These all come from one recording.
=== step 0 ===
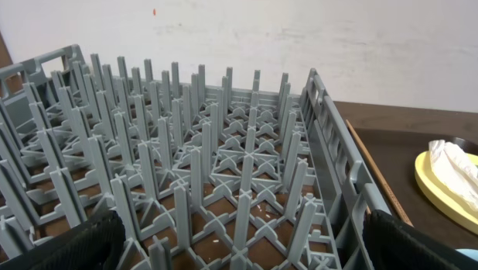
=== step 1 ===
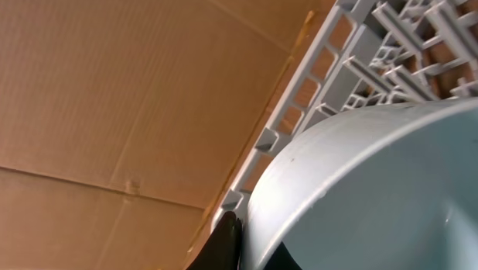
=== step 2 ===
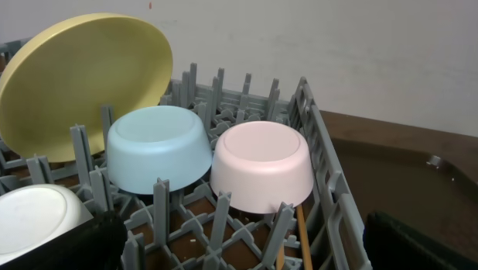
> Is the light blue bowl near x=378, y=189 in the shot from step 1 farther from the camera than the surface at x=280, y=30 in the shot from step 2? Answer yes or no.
no
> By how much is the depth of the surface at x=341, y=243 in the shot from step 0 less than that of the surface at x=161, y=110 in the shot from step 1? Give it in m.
0.196 m
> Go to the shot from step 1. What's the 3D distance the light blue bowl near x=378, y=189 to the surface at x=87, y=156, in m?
0.453 m
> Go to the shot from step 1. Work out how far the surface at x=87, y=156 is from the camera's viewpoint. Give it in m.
0.431 m
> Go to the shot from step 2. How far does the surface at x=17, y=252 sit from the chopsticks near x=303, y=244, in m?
0.231 m
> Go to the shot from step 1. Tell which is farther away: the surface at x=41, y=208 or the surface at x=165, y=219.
the surface at x=165, y=219
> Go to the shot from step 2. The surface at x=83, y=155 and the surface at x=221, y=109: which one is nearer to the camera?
the surface at x=83, y=155
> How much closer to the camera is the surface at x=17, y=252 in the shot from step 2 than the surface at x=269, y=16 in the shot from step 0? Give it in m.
0.391 m
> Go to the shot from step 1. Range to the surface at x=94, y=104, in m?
0.407 m
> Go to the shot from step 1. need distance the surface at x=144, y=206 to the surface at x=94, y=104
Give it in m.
0.221 m
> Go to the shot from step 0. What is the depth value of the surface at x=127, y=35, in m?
0.556 m
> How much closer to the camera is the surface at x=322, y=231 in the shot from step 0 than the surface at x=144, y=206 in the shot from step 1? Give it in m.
0.225 m
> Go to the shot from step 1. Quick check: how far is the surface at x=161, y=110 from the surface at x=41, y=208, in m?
0.269 m
